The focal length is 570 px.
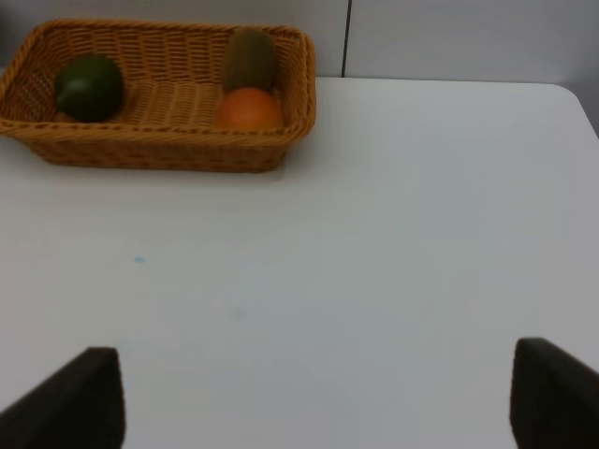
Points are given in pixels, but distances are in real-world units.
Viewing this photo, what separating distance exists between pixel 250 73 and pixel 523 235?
1.037 ft

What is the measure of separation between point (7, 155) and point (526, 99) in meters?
0.574

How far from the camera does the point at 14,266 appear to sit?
472mm

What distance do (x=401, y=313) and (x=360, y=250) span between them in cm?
7.3

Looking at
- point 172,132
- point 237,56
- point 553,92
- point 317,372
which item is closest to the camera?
point 317,372

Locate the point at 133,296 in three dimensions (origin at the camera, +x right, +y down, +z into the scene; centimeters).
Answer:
(-13.4, 5.6, 45.8)

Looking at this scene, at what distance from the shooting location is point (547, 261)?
0.506 meters

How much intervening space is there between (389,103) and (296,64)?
12.0 centimetres

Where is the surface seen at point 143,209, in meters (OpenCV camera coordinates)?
(-0.145, -0.016, 0.525)

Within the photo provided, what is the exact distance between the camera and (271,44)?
2.032 ft

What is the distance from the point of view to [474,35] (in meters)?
0.668

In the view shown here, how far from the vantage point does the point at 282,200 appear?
0.544 meters

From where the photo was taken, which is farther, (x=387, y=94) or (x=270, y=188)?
(x=387, y=94)

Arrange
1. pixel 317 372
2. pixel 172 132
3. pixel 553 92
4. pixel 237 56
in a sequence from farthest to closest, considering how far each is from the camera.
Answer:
pixel 553 92 > pixel 237 56 > pixel 172 132 > pixel 317 372

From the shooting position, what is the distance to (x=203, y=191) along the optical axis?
0.546 metres

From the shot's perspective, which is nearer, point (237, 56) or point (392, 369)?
point (392, 369)

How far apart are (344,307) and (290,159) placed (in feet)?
0.623

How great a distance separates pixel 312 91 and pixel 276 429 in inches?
12.70

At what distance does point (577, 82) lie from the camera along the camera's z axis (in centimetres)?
71.3

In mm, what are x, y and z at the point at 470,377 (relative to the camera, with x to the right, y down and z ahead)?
(124, 111, 421)

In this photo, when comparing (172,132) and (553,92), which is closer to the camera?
(172,132)

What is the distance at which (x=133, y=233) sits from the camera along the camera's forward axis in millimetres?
505

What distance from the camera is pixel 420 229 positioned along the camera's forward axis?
0.525m
